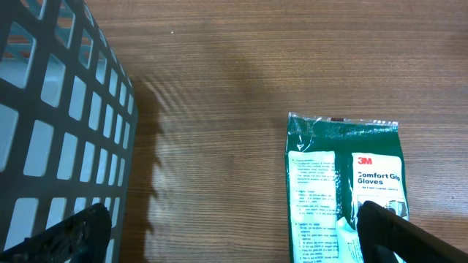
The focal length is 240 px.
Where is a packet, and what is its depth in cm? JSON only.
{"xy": [344, 154], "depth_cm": 27.0}
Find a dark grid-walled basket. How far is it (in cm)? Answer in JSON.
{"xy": [69, 112], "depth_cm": 14.3}
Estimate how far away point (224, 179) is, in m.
0.276
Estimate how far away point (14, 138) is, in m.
0.104
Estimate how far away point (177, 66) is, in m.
0.317
